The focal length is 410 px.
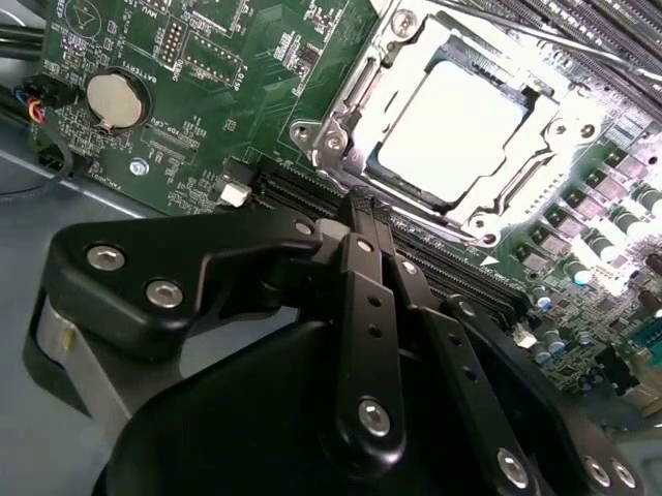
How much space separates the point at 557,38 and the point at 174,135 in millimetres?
143

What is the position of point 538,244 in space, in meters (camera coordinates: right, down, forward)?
(0.090, -0.001, 0.176)

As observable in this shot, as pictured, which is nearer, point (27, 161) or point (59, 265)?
point (59, 265)

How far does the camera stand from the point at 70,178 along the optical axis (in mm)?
168

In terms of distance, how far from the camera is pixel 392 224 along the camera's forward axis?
0.179 m

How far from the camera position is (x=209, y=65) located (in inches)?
5.83

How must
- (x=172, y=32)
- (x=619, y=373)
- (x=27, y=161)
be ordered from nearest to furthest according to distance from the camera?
(x=172, y=32)
(x=27, y=161)
(x=619, y=373)

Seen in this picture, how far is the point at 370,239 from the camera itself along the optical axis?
12.8 centimetres

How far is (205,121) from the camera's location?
0.159 meters

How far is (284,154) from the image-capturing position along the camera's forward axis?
6.48 inches

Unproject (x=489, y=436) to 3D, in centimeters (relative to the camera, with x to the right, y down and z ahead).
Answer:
(2.7, 3.2, 6.8)

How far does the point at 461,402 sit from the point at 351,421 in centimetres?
2.5

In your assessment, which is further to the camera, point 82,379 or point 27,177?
point 27,177

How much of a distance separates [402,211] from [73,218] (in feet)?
0.433

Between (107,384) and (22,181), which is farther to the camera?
(22,181)

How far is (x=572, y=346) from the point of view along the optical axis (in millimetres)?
215

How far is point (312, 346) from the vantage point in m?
0.082

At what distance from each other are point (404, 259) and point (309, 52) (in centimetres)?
8.1

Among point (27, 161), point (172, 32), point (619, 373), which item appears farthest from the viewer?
point (619, 373)

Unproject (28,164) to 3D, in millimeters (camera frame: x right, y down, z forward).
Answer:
(-121, -33, 163)

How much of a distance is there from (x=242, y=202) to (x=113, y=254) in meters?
0.087

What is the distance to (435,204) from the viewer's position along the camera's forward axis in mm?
170

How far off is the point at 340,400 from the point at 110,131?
142 millimetres
